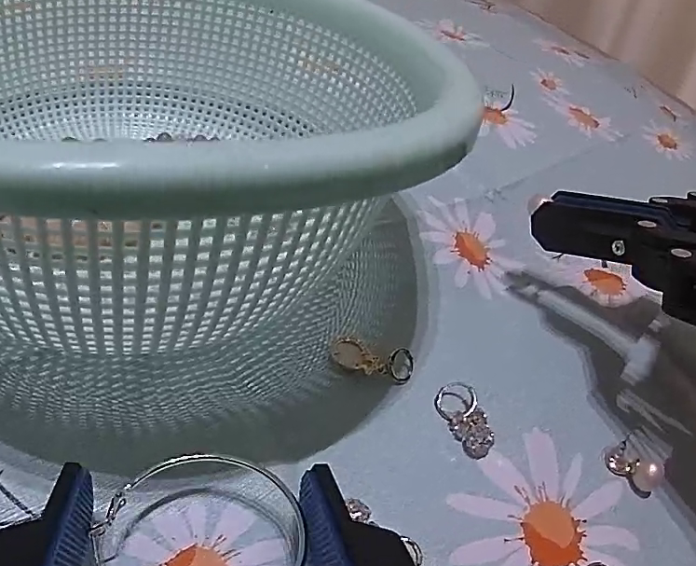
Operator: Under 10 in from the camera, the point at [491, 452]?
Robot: Yes.
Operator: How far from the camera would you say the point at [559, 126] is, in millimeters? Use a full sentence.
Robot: The estimated depth of the point at [559, 126] from the camera is 364 mm.
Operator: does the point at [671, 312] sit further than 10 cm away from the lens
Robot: Yes.
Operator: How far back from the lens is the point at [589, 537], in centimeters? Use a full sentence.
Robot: The estimated depth of the point at [589, 537] from the camera is 15.2 cm.
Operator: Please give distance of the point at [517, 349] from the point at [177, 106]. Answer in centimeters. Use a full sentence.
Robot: Measured in 3D, the distance from the point at [517, 349] to the point at [177, 106] is 17.9 cm.
